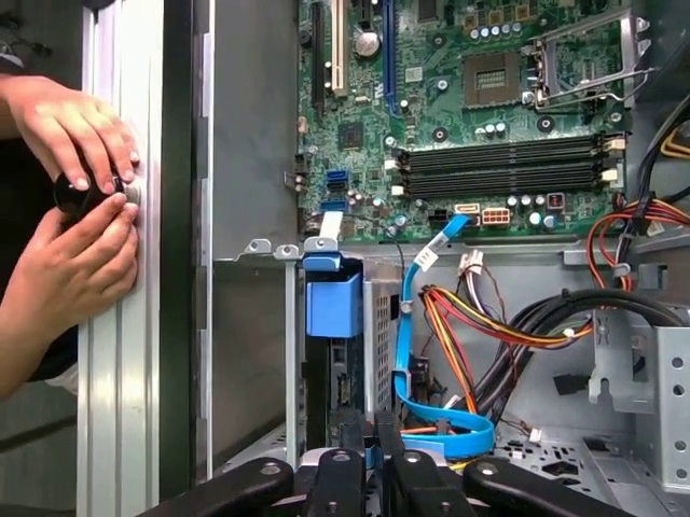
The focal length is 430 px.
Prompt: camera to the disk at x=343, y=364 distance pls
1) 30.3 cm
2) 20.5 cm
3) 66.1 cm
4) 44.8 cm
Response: 2)

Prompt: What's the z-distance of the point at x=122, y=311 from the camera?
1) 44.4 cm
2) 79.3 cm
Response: 1)

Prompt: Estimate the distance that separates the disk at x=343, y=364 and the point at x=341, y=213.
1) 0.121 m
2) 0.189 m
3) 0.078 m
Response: 1)

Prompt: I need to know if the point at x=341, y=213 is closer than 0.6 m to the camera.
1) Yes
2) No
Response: 1)

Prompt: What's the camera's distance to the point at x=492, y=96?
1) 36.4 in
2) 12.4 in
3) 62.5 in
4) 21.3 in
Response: 2)

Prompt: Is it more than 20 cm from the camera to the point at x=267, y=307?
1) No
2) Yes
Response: 2)

